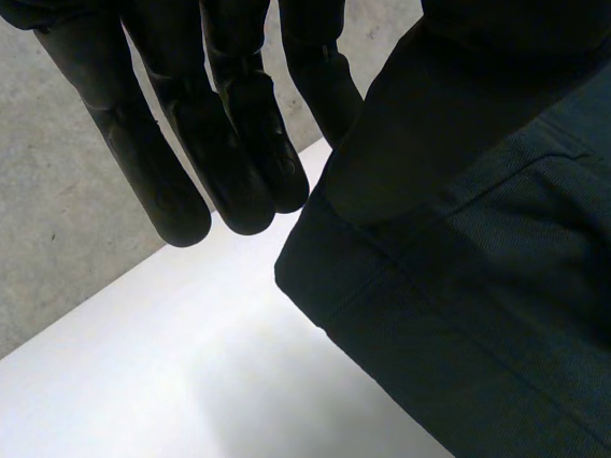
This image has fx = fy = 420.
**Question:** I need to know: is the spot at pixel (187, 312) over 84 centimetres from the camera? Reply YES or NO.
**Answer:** NO

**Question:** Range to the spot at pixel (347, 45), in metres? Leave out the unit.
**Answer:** 0.748

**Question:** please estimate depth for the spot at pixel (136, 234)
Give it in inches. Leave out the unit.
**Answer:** 24.5

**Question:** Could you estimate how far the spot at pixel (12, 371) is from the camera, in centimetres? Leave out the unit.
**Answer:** 51.3

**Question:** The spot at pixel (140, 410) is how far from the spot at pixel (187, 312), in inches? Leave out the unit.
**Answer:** 4.8

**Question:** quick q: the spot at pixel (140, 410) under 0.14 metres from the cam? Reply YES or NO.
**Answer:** NO

